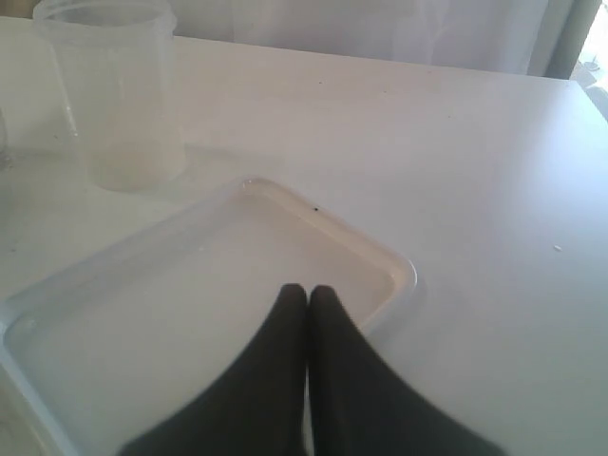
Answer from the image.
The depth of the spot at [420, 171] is 43.7 cm.
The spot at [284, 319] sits 9.7 cm from the camera.
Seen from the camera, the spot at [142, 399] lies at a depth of 23.9 cm.
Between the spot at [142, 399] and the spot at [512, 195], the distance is 33.5 cm.
